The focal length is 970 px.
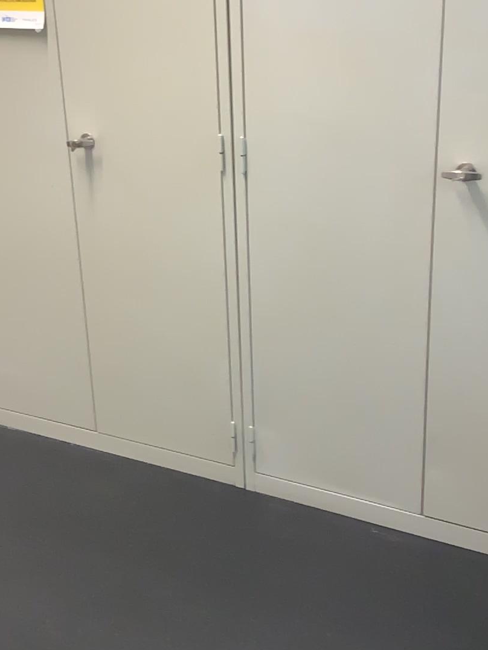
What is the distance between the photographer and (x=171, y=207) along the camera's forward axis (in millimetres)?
2474

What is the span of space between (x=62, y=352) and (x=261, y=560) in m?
0.88

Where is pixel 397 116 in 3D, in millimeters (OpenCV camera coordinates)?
(338, -460, 2115)

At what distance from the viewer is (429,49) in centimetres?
202

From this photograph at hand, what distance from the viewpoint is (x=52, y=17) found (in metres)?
2.42

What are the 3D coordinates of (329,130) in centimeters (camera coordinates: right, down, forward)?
(20, -45, 220)

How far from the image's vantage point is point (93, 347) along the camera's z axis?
9.14ft

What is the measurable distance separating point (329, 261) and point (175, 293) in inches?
18.4

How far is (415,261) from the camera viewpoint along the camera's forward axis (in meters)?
2.23

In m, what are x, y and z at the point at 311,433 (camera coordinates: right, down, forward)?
(0.17, 0.28, 2.54)

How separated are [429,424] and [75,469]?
3.47 ft

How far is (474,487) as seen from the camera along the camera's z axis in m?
2.38

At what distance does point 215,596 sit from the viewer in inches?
90.2

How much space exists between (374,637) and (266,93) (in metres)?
1.24

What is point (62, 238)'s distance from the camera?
106 inches

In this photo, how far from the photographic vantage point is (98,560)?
2.42 metres
